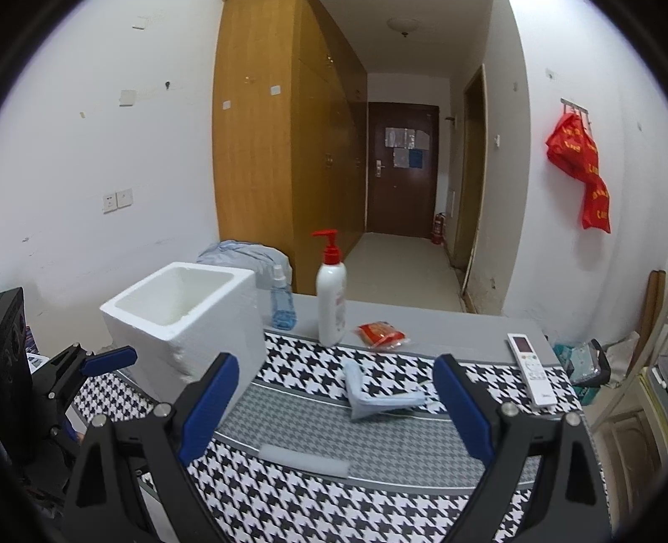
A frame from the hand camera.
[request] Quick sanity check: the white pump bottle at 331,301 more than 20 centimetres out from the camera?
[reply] yes
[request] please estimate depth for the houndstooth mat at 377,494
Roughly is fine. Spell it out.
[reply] twenty centimetres
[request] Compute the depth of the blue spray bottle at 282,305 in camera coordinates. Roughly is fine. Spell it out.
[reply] forty-eight centimetres
